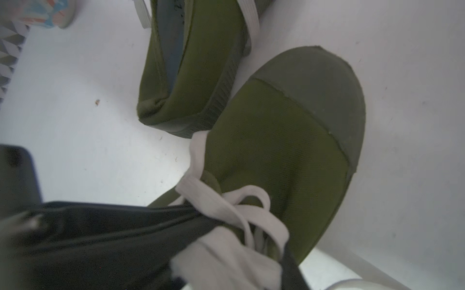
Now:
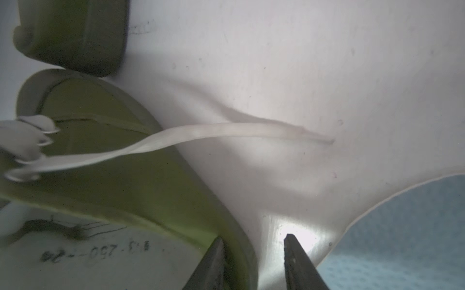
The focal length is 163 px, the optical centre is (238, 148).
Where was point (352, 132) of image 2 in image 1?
out of view
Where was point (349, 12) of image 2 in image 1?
[407, 208]
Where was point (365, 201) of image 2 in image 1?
out of view
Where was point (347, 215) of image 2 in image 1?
out of view
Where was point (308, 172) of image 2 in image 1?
out of view
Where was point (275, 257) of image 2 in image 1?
out of view
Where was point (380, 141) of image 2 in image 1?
out of view
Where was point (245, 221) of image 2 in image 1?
out of view
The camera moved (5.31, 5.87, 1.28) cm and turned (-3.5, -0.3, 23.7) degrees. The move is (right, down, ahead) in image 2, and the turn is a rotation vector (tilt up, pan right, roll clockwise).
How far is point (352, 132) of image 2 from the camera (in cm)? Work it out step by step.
In image 1: out of view, so can't triangulate
Depth ≈ 10.2 cm
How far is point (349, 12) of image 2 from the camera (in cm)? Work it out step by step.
In image 1: (407, 208)
Lens distortion: small, but non-square pixels can throw off triangulation
Depth ≈ 9.8 cm
